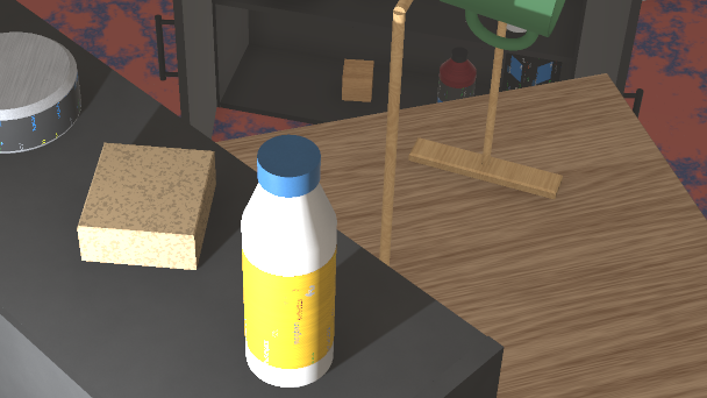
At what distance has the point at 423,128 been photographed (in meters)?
1.580

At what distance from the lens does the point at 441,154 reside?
1533 mm

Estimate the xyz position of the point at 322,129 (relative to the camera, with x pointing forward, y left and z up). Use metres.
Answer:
(1.574, 0.034, 0.075)

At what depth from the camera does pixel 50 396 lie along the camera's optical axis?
2.619 ft

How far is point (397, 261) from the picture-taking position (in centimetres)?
143.4

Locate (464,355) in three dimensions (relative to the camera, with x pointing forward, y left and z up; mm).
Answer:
(779, -60, -84)

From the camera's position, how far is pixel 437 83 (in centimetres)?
281.5

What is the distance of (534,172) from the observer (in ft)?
4.972

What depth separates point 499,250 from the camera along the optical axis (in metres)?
1.449

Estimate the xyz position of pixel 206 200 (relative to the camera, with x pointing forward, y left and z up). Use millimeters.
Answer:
(835, 85, -1)

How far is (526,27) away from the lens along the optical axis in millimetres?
1121

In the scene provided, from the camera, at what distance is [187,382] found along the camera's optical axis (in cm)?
76.1
